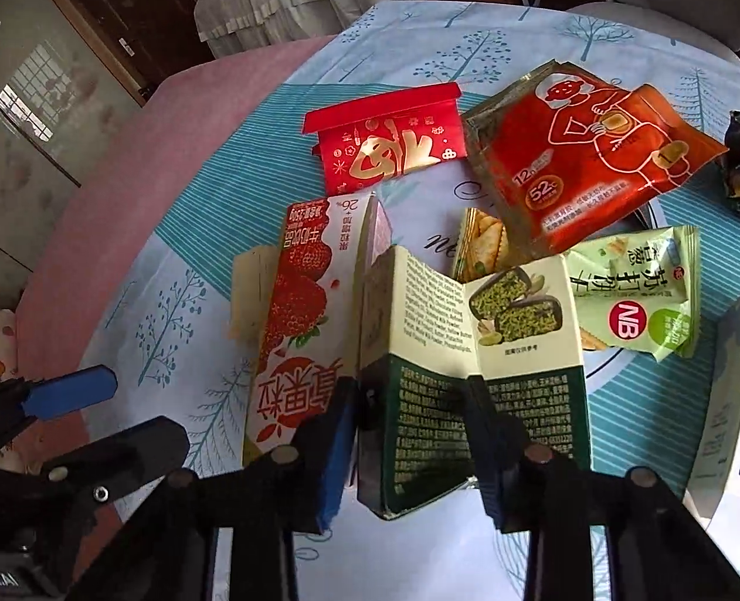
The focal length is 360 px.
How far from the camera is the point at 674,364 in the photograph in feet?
0.382

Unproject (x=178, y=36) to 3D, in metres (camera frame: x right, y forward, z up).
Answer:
(-1.750, 2.149, 2.236)

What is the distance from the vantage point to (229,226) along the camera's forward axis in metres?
0.278

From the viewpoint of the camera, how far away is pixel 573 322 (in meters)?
0.111

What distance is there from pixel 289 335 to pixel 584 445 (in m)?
0.124

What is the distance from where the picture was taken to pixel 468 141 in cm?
20.5

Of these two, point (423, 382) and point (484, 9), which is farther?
point (484, 9)

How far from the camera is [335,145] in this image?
208mm

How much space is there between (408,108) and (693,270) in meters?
0.164

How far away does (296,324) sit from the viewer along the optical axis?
0.507 ft

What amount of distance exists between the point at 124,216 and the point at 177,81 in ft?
3.017

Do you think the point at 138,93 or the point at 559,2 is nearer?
the point at 559,2

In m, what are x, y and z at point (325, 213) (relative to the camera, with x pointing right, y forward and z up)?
(-0.023, 0.176, 0.043)

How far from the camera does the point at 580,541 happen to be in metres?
0.045

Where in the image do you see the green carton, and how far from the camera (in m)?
[424,416], 0.107 m

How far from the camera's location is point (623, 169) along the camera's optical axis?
0.123 metres

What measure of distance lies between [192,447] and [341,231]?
170 millimetres

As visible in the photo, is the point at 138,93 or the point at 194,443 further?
the point at 138,93
